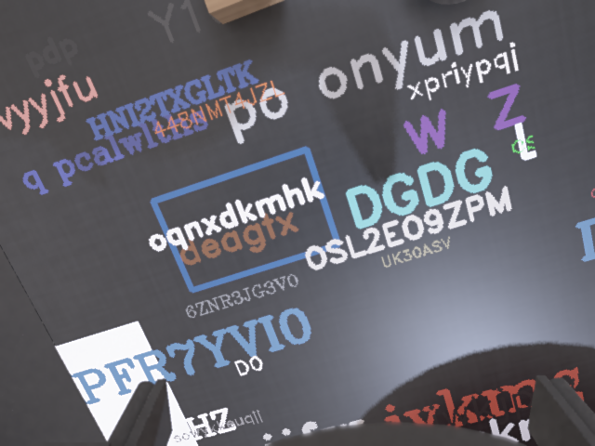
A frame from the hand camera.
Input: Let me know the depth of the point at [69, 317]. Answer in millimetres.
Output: 175
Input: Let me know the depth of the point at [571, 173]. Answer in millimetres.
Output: 155
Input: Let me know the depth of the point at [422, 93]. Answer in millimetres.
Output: 149
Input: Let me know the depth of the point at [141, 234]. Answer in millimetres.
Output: 165
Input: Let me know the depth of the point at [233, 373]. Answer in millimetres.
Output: 180
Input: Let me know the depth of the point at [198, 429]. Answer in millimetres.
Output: 188
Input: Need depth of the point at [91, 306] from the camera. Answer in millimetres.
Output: 173
